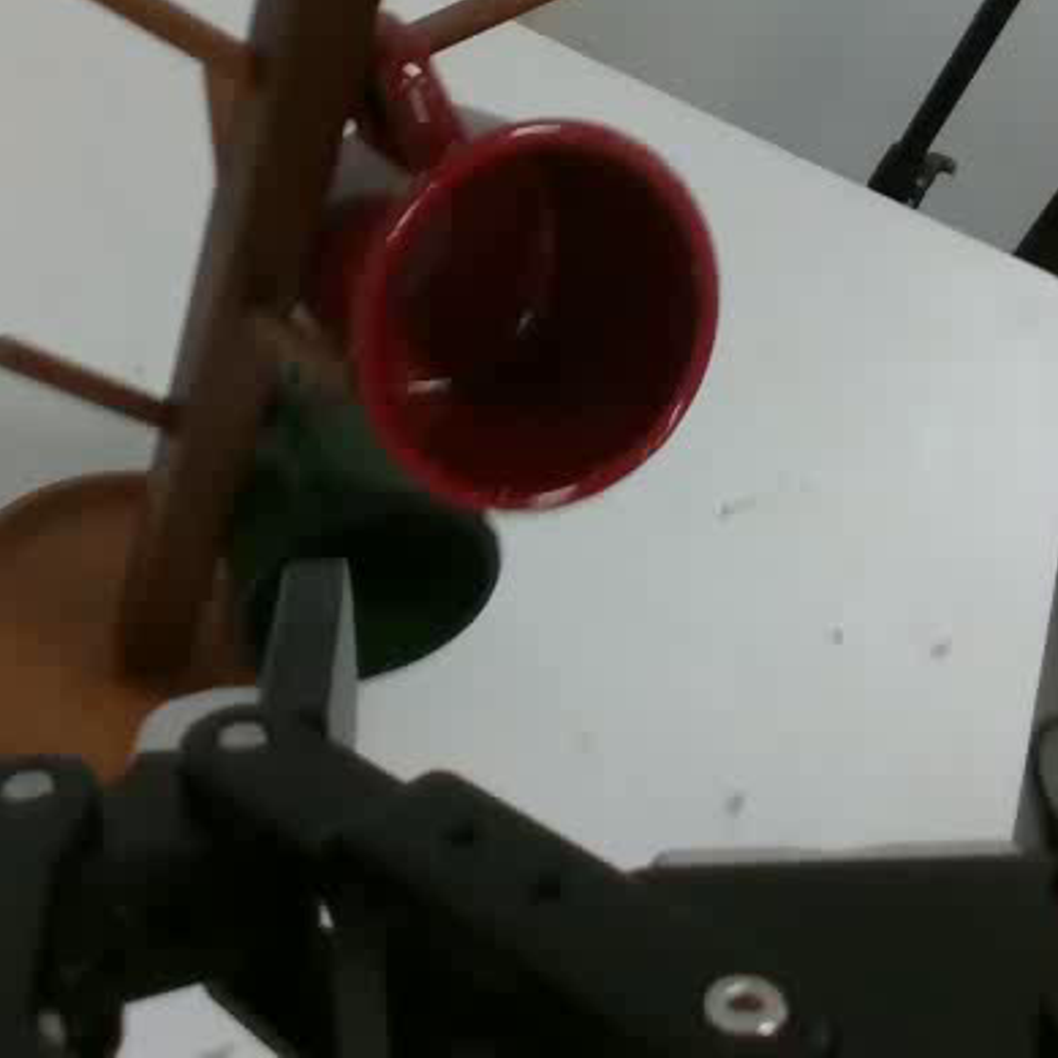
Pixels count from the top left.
Q1. What's the distance to the red mug seen at (x=523, y=308) from the camera position in m?
A1. The range from the camera to the red mug seen at (x=523, y=308) is 0.467 metres.

Q2. Before I do anything, I need to know how wide the red mug seen at (x=523, y=308) is. Answer in m.
A2. A gripper closing on the red mug seen at (x=523, y=308) needs an opening of about 0.101 metres.

